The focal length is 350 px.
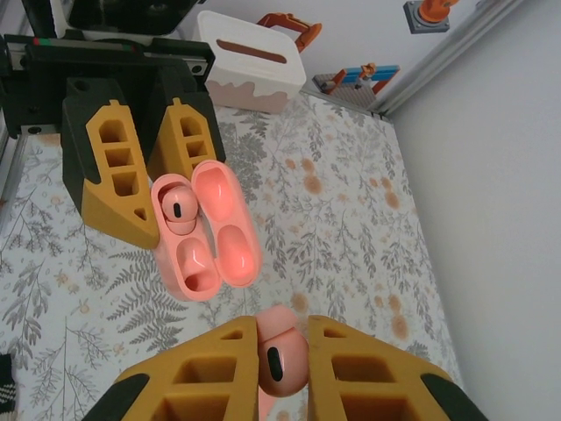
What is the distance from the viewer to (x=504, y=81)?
0.679 m

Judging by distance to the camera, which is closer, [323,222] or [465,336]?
[323,222]

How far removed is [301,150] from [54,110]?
20.45 inches

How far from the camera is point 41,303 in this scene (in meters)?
0.365

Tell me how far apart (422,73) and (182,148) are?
0.789m

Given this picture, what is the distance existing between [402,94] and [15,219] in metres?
0.821

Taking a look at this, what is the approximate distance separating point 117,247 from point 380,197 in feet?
1.671

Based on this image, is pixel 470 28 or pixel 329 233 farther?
pixel 470 28

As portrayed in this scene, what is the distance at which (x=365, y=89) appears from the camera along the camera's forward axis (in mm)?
861

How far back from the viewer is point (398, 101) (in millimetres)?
877

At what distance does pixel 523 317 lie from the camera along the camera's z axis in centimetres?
58.2

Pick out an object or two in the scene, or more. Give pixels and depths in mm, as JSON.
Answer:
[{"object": "seated earbud", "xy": [177, 210], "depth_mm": 151}]

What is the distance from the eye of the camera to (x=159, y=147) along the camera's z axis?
0.184m

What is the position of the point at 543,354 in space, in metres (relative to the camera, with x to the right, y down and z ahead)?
(0.421, 0.233, 0.549)

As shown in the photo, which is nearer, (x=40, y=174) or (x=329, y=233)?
(x=40, y=174)

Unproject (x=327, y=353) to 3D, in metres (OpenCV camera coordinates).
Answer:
(0.009, 0.030, 0.071)

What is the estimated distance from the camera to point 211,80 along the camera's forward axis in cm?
54.1

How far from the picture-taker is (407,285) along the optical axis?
0.649 metres
